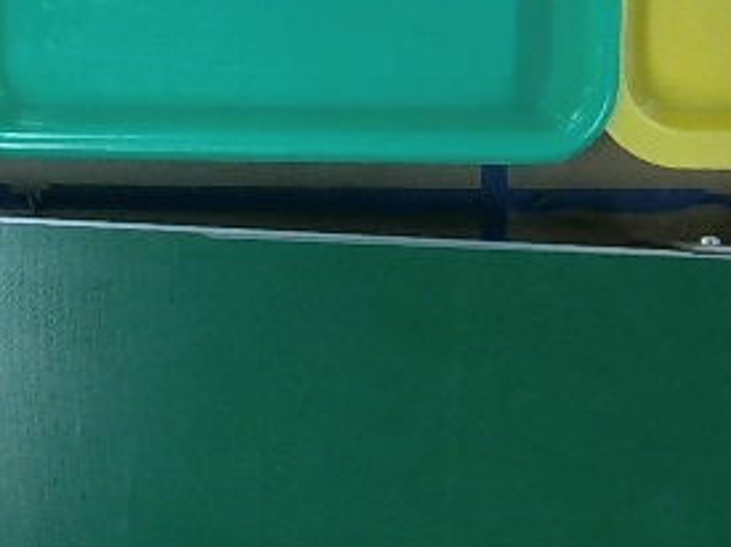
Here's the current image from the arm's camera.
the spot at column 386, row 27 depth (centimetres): 47.3
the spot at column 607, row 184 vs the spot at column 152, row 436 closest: spot at column 152, row 436
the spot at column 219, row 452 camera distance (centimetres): 41.8
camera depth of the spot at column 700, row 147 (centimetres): 45.9
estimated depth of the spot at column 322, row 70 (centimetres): 47.3
